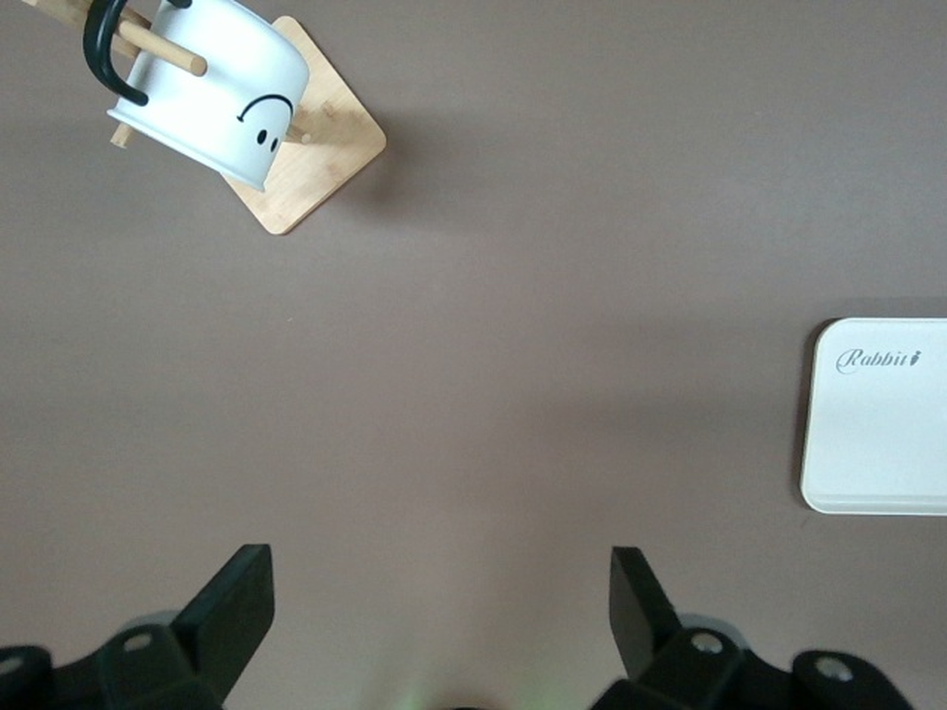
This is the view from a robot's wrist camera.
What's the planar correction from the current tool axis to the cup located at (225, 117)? 13.5 cm left, 18.7 cm up
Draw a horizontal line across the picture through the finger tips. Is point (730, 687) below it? yes
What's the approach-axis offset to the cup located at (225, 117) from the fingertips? ~17.9 cm
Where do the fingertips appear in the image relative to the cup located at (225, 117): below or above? below
